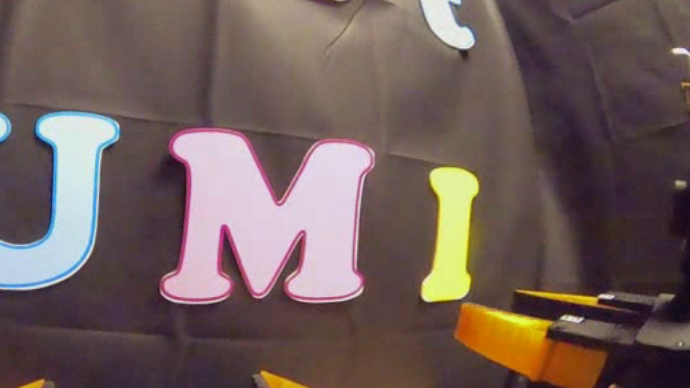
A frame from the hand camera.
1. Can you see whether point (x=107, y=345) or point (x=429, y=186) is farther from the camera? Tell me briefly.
Point (x=429, y=186) lies farther out.
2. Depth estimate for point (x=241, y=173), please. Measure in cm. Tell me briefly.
Estimated at 55.4 centimeters.
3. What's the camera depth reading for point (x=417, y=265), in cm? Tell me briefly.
Point (x=417, y=265) sits about 73.9 centimeters away.
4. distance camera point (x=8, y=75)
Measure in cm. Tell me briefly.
Approximately 39.0 centimeters.
